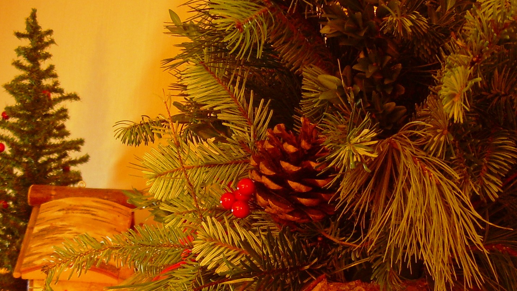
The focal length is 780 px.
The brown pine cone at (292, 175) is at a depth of 53.8 centimetres.
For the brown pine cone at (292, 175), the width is 7.0 centimetres.
